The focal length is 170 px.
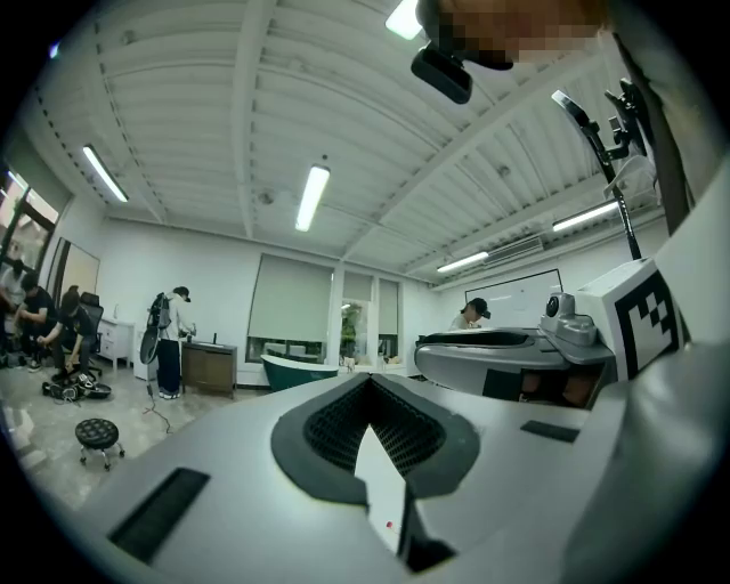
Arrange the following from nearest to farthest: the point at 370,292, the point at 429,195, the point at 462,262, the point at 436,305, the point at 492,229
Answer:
the point at 429,195 → the point at 492,229 → the point at 462,262 → the point at 370,292 → the point at 436,305

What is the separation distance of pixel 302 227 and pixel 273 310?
1.702 metres

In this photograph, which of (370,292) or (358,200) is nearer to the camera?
(358,200)

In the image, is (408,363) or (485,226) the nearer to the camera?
(485,226)

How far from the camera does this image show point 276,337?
9.707 ft

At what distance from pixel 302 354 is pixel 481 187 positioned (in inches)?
159.07

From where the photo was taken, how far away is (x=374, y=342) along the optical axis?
12.690ft

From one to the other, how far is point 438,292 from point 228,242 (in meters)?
5.651

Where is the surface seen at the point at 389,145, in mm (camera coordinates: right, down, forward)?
(223, -1449, 1452)

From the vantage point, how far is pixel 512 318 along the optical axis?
5.454 ft

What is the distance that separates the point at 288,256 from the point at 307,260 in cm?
41.3

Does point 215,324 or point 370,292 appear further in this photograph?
point 370,292

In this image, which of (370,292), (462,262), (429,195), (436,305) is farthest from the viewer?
(436,305)

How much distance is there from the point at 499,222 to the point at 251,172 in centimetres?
374.8

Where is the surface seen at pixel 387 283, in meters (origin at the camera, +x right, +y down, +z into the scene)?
(0.516, -0.125, 4.474)

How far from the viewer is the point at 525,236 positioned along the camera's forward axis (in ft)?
8.739

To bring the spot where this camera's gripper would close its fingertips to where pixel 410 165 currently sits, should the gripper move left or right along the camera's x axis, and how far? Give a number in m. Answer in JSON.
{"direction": "right", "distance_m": 0.472}

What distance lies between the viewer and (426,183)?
1707 millimetres

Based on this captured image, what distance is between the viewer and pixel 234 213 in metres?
2.378

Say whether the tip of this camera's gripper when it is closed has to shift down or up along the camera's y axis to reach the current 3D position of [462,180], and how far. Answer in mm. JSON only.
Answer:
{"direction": "up", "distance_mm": 1395}

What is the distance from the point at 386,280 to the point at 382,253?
2.801 feet

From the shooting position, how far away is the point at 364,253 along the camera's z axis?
3853mm

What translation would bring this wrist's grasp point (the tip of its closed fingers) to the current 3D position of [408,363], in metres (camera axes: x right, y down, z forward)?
(1.058, 1.884, 4.069)

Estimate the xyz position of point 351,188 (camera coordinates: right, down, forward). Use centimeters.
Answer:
(-20.2, -129.5, 206.3)

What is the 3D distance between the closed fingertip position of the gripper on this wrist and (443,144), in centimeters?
212.0

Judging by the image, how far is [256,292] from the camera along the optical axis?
2901 millimetres

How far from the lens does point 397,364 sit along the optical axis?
4.051 metres
